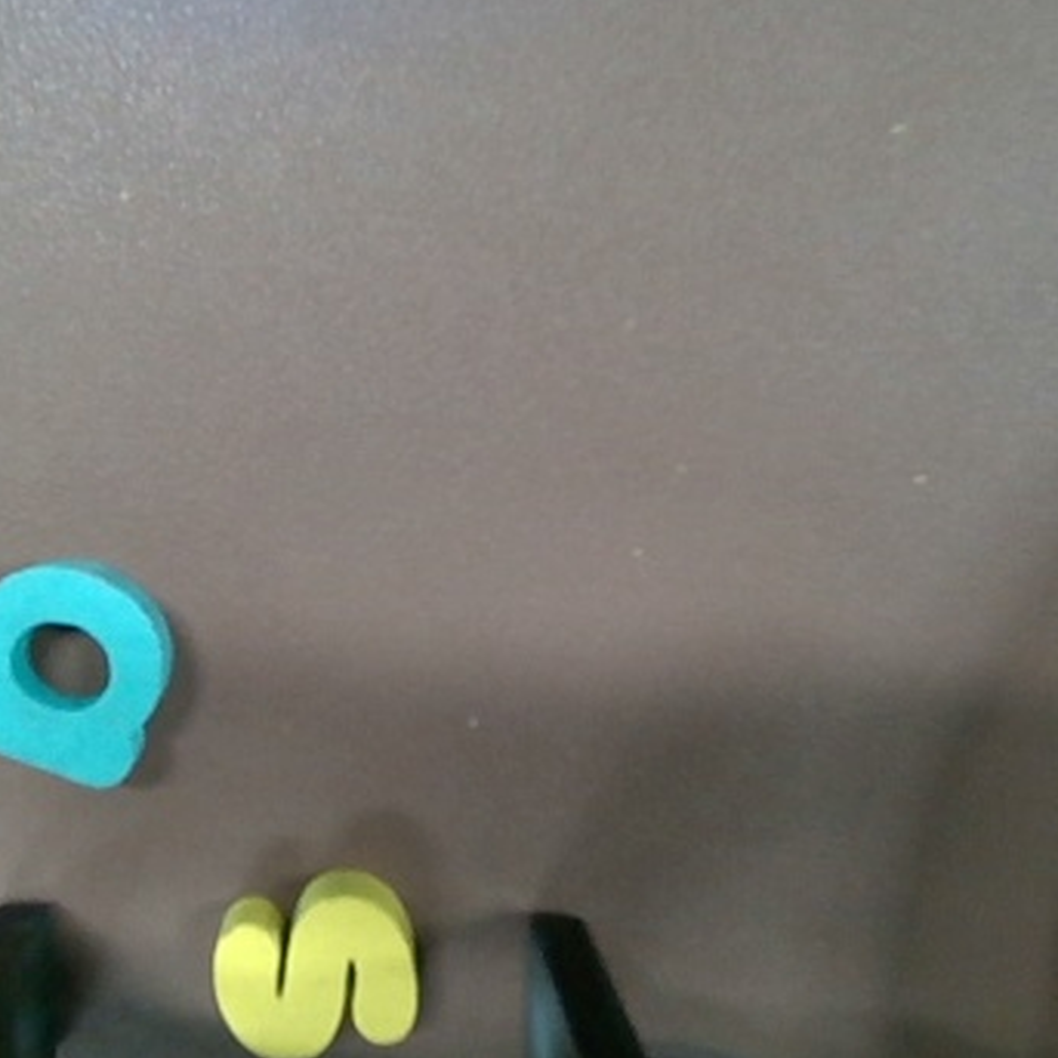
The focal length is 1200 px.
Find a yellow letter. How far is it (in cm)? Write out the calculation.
Location: (282, 1004)
Edge pixels: (214, 985), (414, 948)
Span in pixels = sqrt((414 - 214)**2 + (985 - 948)**2) = 203 px
Real span ~ 2.5 cm
Distance from the camera = focal length * real span / span in pixels = 1200 * 2.5 / 203 = 14.8 cm
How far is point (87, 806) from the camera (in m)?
0.151
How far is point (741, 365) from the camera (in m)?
0.143
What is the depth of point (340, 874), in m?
0.151
